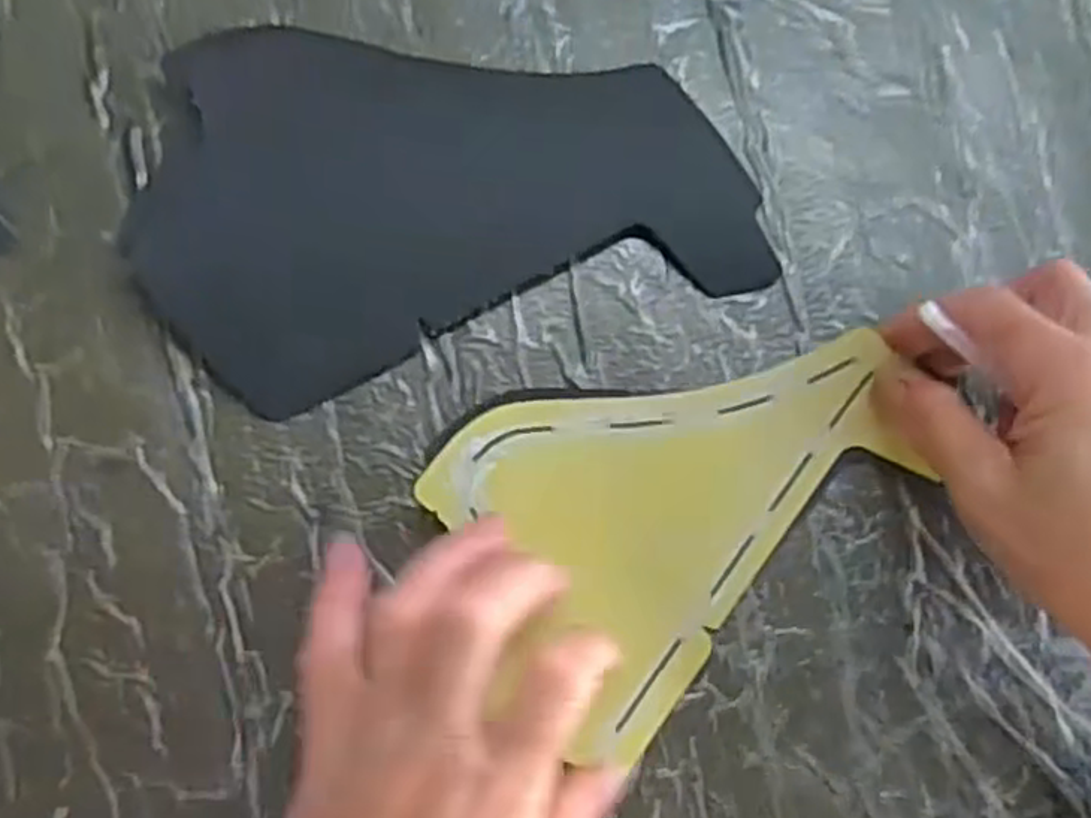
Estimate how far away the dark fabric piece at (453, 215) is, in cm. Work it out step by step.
Edge pixels: (132, 279), (713, 125)
Real size ≈ 19.6 cm
Size in the image = √((713 - 132)² + (279 - 125)²) = 601 px
Focal length ≈ 990 px
Depth = focal length × real size / size in the image = 990 × 19.6 / 601 = 32.3 cm
